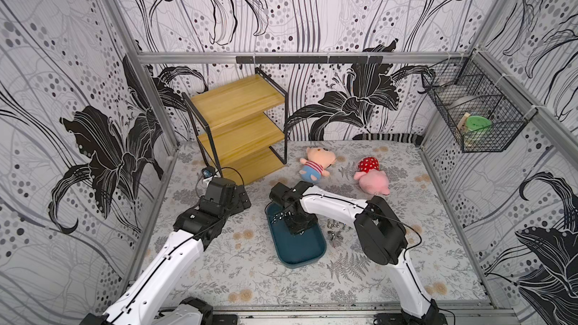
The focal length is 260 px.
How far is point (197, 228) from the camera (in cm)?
52.8
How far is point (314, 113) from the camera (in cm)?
116.9
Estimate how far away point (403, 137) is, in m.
1.240
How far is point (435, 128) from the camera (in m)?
1.176
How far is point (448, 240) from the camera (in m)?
0.921
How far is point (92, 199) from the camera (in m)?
0.760
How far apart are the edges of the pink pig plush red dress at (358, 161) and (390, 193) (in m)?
0.183
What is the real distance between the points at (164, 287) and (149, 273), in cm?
3.5
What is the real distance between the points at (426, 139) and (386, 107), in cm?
27.2
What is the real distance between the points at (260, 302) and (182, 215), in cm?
43.0
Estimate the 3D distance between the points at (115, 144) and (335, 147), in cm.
86.7
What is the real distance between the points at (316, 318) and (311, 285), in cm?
9.2
